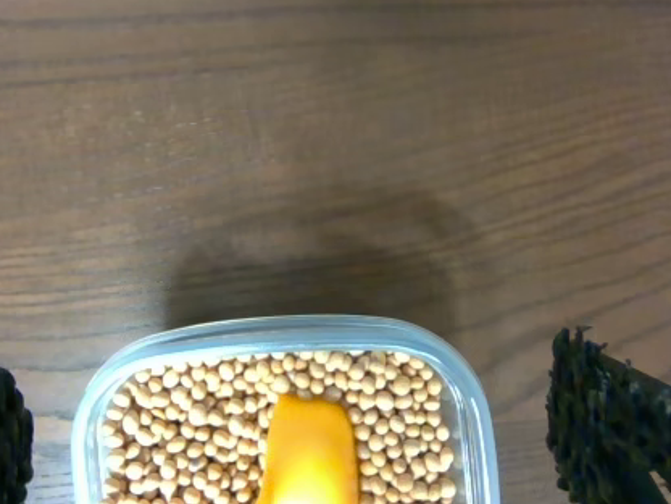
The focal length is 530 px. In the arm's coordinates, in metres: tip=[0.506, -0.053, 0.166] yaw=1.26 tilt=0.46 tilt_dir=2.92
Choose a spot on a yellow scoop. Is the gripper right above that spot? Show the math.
Yellow scoop: at (312, 483)
Spot straight below the gripper: (283, 315)
Gap right in the image: about 0.011 m
Gap up in the image: about -0.056 m
Image right, in the arm's axes = (cos(yaw), sin(yaw)) = (cos(1.26), sin(1.26)) = (0.306, 0.952)
Image up, in the arm's axes = (-sin(yaw), cos(yaw)) = (-0.952, 0.306)
Move = gap right * image right + gap up * image up = 0.011 * (0.306, 0.952) + (-0.056) * (-0.952, 0.306) = (0.057, -0.007) m
Target = tip + move = (0.506, -0.053) + (0.057, -0.007) = (0.563, -0.060) m
Distance to move = sqrt(0.057^2 + (-0.007)^2) = 0.057 m
Lined up (within 0.02 m)? 0.057 >= 0.02, so no
